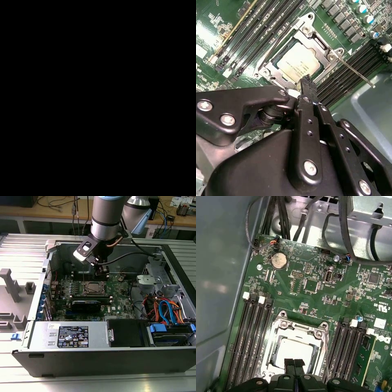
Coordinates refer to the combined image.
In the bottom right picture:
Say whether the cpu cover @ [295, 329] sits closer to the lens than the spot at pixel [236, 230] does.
no
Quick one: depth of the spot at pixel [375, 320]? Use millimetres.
214 millimetres
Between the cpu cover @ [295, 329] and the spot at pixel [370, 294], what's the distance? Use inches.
4.2 inches
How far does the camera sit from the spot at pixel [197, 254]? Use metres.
0.113 metres
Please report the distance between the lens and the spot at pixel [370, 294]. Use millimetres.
214 millimetres
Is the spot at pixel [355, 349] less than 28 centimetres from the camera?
yes
